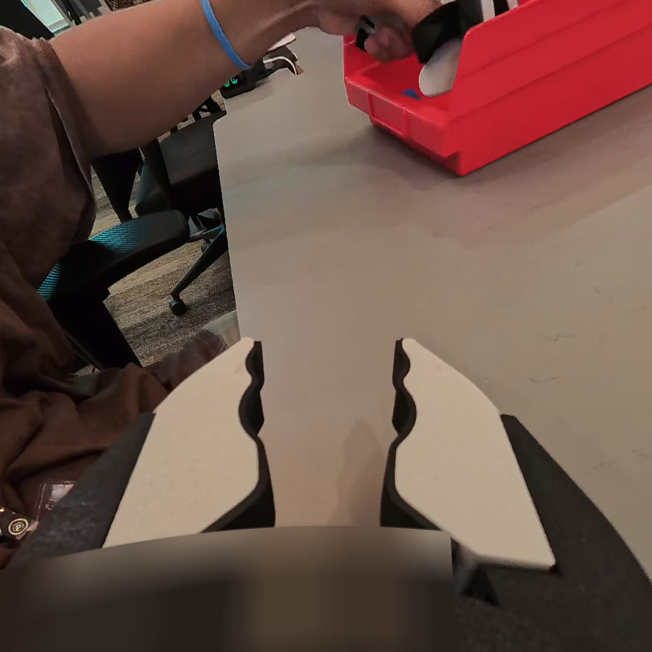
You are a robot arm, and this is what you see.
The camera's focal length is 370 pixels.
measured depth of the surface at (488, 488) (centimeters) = 6.9
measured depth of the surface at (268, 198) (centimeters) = 42.3
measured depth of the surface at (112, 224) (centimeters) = 237.4
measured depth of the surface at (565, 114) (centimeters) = 33.7
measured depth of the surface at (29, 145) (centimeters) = 34.7
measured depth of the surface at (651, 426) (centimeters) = 15.8
